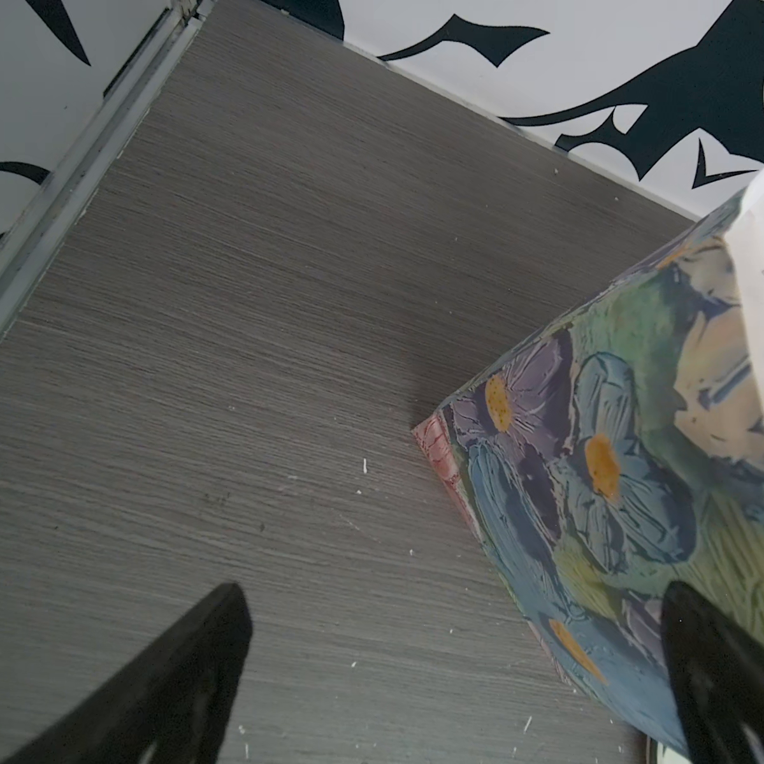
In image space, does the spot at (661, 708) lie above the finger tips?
No.
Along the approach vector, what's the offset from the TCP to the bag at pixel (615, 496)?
Still 3.9 centimetres.
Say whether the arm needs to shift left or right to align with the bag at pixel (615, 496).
For the bag at pixel (615, 496), it's right.
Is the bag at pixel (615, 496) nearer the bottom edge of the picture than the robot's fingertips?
No.
